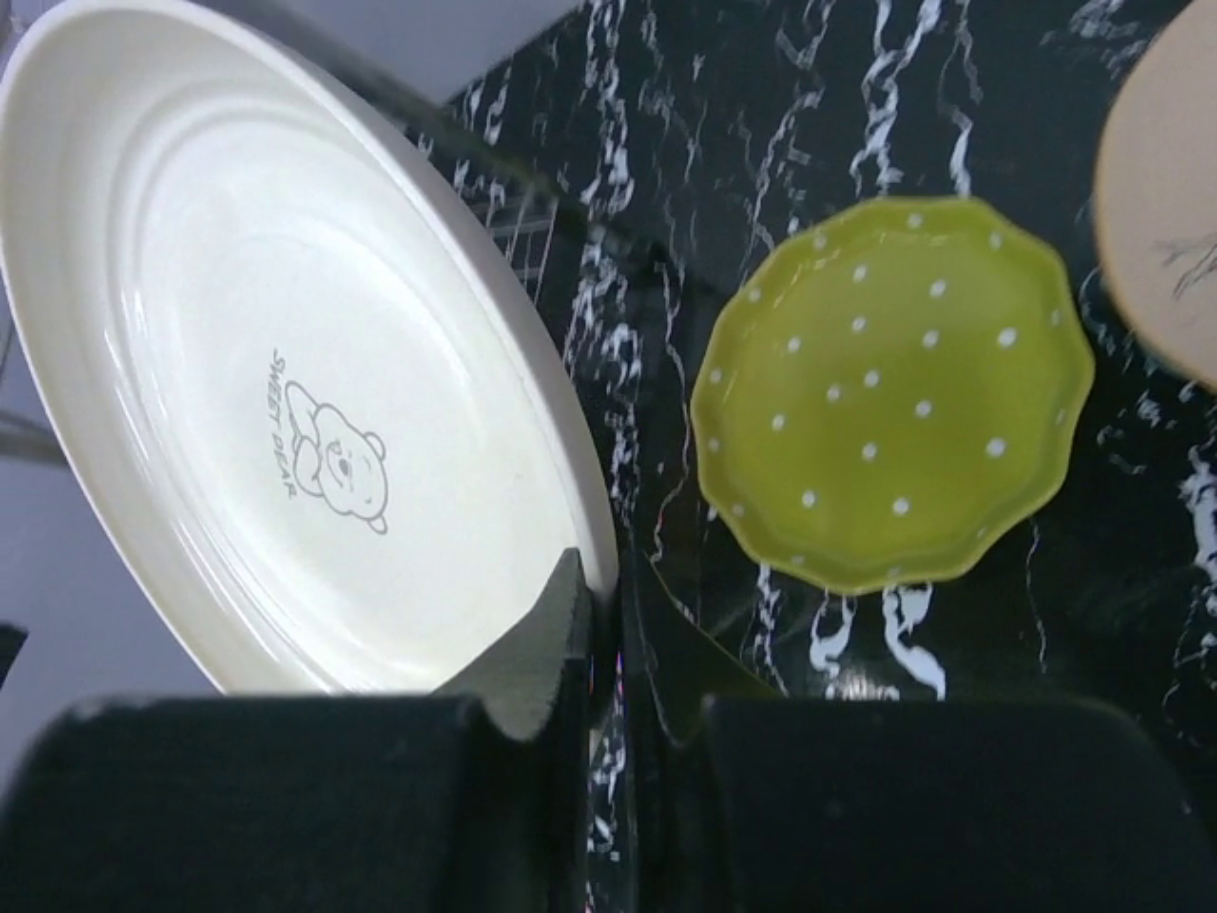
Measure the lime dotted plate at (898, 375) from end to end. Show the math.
Physical span ≈ 19.3 cm
Opposite edges: (694, 423), (1093, 361)
Span in pixels = √((1093 - 694)² + (423 - 361)²) = 404 px
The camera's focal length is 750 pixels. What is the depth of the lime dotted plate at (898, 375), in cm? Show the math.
Distance from the camera = focal length · physical span / span in pixels = 750 · 19.3 / 404 = 35.8 cm
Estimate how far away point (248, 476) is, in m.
0.21
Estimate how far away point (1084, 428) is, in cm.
31.4
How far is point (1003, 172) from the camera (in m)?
0.36
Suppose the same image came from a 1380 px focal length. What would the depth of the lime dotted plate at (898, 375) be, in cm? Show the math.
Distance from the camera = focal length · physical span / span in pixels = 1380 · 19.3 / 404 = 65.9 cm
